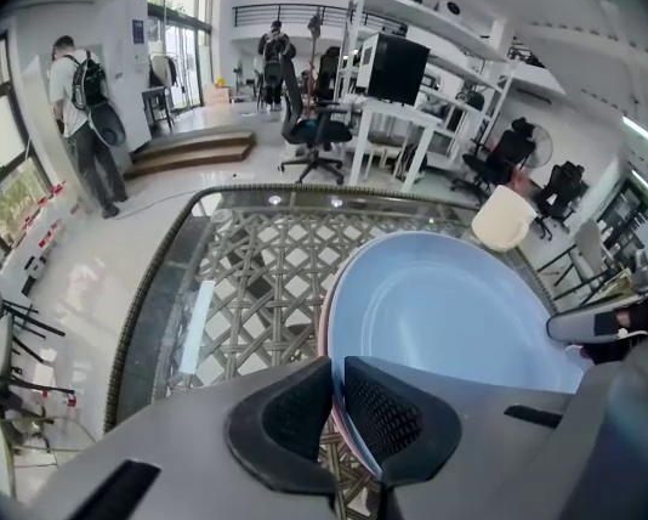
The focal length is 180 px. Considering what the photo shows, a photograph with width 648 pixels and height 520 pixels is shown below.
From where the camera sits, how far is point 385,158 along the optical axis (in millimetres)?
1906

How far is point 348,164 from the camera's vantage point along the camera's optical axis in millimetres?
1921

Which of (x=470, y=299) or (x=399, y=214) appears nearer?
(x=470, y=299)

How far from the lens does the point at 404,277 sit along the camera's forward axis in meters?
0.150

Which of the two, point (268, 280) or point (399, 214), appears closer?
point (268, 280)

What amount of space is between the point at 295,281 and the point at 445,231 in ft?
0.892

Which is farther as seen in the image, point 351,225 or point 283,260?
point 351,225

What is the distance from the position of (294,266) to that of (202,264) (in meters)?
0.111

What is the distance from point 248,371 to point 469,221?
0.438 metres

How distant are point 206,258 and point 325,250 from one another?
0.481 feet

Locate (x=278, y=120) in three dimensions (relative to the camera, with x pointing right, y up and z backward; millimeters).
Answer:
(-637, 1900, -2173)

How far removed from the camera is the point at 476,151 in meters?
1.730

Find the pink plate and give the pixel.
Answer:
(324, 329)

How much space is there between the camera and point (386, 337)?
0.129 meters

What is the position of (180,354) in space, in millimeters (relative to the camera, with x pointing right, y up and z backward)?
(-133, -84, -134)

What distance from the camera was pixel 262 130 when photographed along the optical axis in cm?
214.0

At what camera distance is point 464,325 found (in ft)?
0.445

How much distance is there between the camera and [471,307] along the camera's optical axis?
0.464 ft
